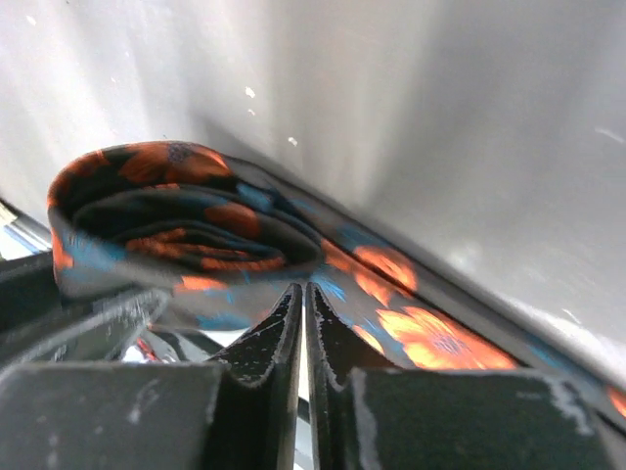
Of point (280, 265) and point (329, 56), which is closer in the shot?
point (329, 56)

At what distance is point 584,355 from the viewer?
118mm

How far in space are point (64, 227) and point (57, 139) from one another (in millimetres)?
164

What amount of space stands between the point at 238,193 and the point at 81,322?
0.07 metres

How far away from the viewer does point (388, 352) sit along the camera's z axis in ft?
0.49

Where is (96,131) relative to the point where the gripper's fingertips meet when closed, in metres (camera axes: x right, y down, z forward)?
(-0.114, -0.078, 0.058)

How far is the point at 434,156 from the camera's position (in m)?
0.11

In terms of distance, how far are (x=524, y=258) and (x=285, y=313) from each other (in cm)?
7.1

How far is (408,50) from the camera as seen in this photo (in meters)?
0.09

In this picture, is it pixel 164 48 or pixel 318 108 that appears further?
pixel 164 48

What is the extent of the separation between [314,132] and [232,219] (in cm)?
4.6

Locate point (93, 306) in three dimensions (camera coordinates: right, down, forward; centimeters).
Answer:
(-7.7, 2.4, 13.3)

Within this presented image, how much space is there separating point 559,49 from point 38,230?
19.81 inches

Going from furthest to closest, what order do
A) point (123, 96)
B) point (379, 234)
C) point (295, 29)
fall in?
point (123, 96) → point (379, 234) → point (295, 29)

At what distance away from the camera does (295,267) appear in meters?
0.14

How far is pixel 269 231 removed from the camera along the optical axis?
0.472 ft

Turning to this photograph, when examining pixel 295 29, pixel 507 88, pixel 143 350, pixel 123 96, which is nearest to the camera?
pixel 507 88

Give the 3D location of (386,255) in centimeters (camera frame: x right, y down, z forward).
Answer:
(2.5, 0.6, 13.2)

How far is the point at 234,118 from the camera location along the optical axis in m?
0.14

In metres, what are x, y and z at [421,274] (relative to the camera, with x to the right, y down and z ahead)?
(0.037, 0.012, 0.129)

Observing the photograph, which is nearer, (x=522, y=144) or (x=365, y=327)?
(x=522, y=144)

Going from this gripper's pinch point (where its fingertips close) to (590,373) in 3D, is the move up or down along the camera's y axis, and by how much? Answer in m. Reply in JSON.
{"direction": "down", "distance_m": 0.023}

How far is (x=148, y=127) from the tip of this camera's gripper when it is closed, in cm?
10.5

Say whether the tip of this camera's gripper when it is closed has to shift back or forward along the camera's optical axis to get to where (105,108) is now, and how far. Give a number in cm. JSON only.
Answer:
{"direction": "forward", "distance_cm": 3.8}

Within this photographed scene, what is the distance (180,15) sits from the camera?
12.5 centimetres

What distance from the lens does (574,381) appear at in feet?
0.40

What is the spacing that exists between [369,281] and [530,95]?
0.245 ft
